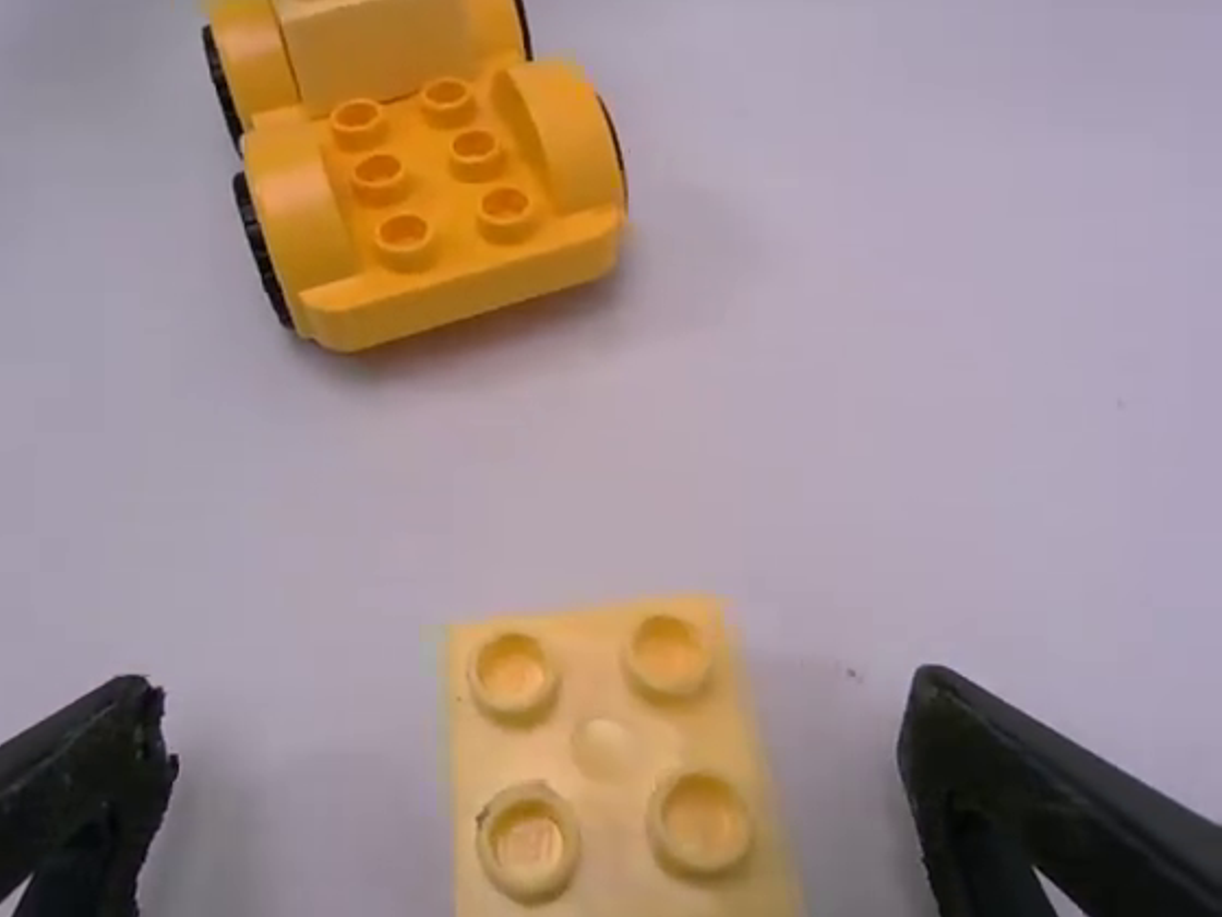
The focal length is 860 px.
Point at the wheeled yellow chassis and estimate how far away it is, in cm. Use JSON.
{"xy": [439, 175], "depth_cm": 14.3}
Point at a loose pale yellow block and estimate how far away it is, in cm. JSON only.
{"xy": [605, 749], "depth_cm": 8.9}
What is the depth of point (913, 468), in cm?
13.0
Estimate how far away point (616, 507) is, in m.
0.129
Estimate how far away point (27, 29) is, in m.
0.227
